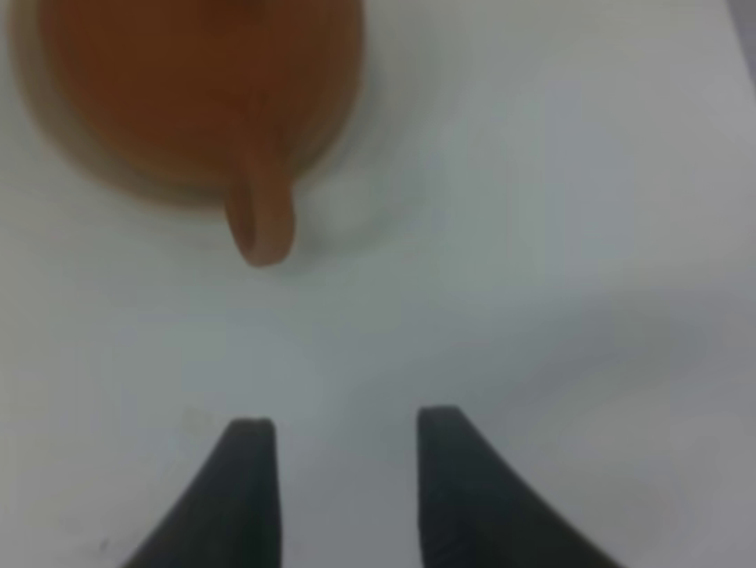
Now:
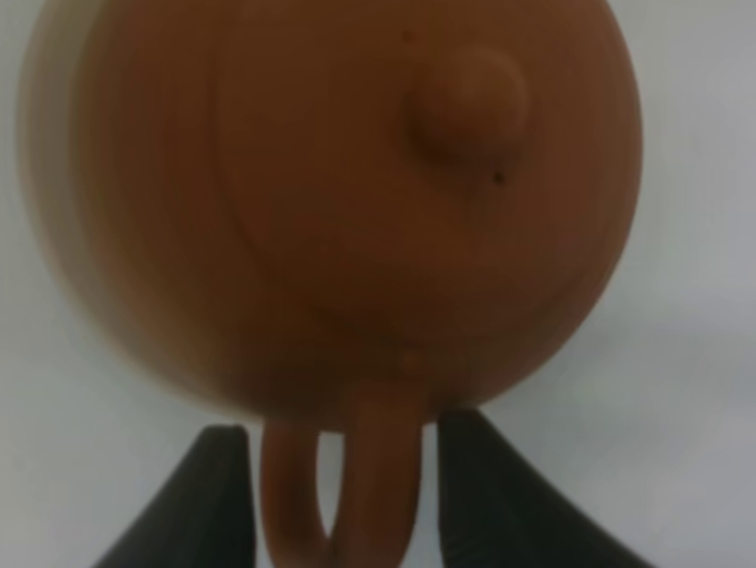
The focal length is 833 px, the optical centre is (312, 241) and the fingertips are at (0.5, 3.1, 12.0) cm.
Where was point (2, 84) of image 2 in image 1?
[0, 77]
